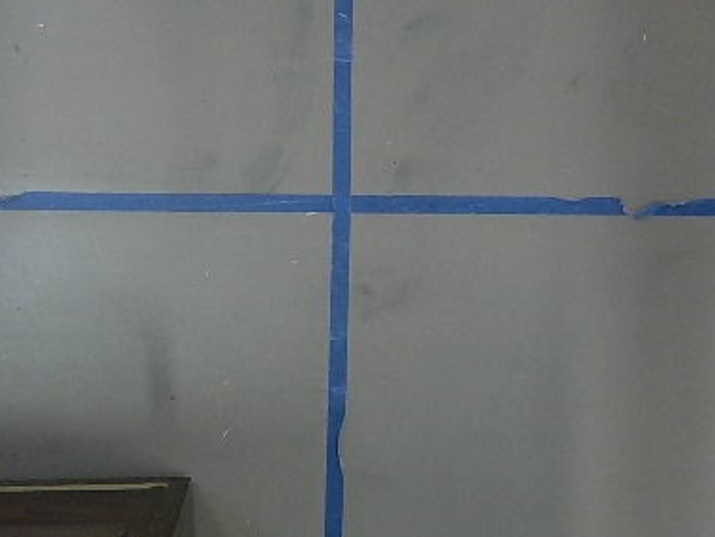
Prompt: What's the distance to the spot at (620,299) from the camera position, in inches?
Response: 19.5 in

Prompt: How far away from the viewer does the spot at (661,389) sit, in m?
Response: 0.501 m

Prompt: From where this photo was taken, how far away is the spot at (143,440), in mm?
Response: 478 mm

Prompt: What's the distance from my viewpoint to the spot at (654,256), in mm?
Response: 495 mm

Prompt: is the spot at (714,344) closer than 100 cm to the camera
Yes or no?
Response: yes

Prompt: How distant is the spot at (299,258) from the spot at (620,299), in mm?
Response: 178 mm

